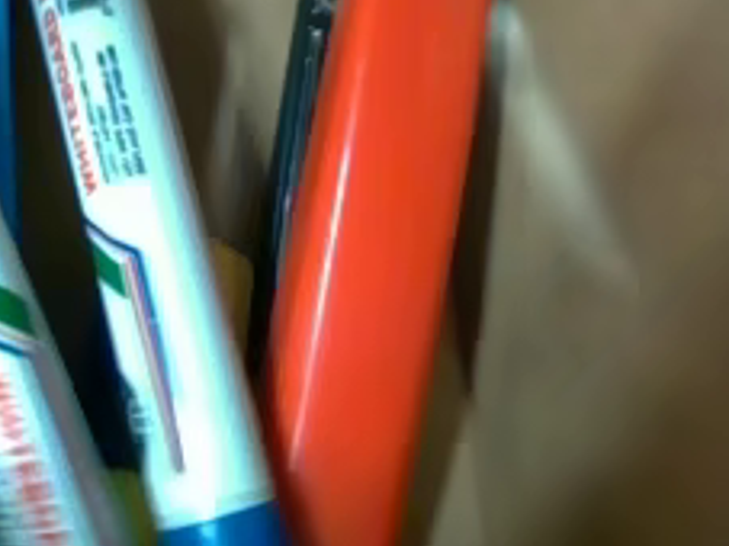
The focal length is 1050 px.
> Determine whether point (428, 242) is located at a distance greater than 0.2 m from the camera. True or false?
False
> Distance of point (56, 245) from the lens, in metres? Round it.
0.14 m
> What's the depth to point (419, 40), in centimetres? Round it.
14 cm
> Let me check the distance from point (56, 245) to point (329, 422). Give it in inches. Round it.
2 in
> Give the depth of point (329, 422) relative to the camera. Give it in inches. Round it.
5 in
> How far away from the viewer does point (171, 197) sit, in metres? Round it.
0.13 m
